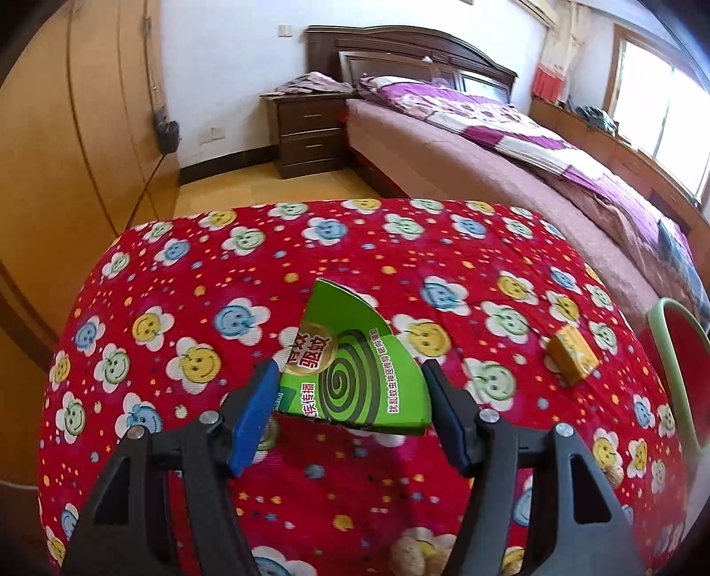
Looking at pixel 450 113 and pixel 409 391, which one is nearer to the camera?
pixel 409 391

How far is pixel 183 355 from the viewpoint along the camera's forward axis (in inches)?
5.88

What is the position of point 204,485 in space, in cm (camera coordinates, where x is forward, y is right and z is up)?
(4.6, -3.5, -4.6)

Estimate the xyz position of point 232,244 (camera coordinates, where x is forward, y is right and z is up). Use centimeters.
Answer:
(22.2, -10.5, 4.3)

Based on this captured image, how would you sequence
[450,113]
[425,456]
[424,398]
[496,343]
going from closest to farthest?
[424,398]
[425,456]
[496,343]
[450,113]

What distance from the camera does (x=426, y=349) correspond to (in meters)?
0.16

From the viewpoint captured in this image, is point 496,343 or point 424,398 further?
point 496,343

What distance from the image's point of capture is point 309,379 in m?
0.12

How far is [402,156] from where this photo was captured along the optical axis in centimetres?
104.6

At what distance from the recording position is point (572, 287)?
20.6 cm

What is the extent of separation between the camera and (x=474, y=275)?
211 mm

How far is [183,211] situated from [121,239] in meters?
1.33

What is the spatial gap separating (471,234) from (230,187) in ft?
5.18

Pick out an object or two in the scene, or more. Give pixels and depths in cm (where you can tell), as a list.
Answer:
- purple patterned quilt [488, 119]: 119.5 cm
- small yellow box [571, 358]: 13.9 cm
- dark spiral [355, 367]: 11.5 cm
- dark wooden nightstand [310, 128]: 133.2 cm
- red-lined round bin [666, 350]

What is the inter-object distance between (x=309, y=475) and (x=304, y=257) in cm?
15.6

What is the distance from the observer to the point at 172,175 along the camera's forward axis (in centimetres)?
122.6

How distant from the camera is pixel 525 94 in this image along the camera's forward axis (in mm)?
1959

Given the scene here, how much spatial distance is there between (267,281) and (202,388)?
0.298 feet
